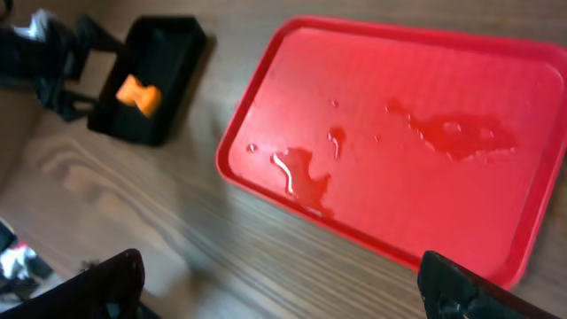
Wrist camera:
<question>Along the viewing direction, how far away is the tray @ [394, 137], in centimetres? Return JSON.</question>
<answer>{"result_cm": 38.0}</answer>
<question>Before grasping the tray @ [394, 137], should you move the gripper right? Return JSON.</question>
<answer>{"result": true}</answer>
